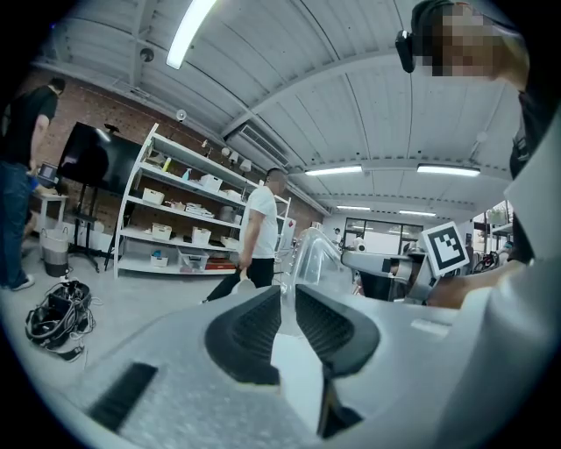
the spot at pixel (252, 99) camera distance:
1685 mm.
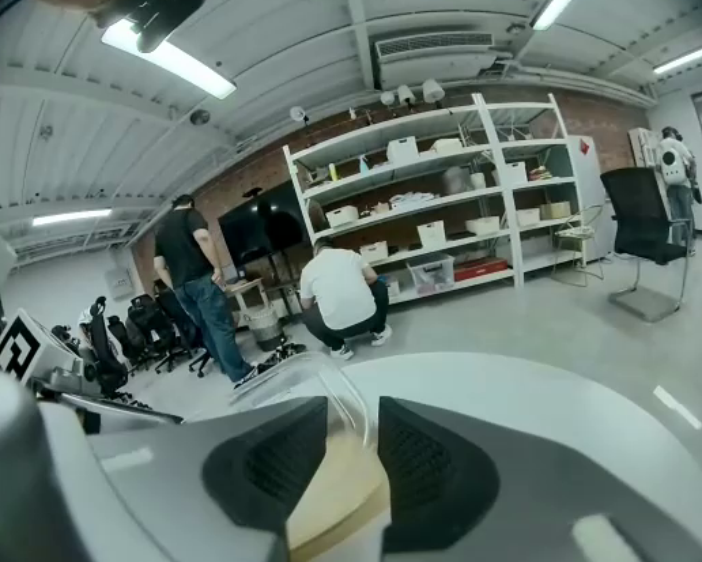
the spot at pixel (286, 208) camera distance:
2366 mm.
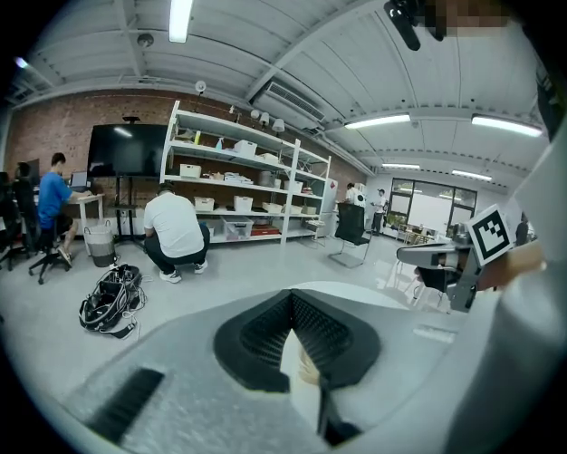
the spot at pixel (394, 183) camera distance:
4877 mm.
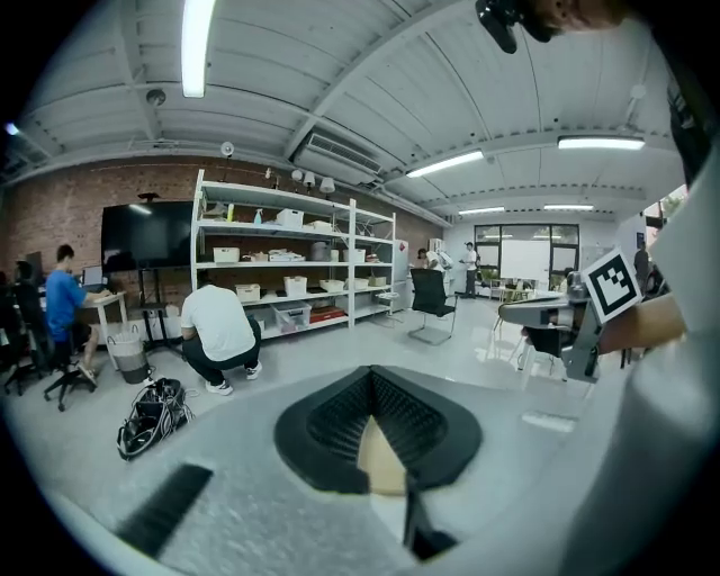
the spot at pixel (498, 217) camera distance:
4894 mm.
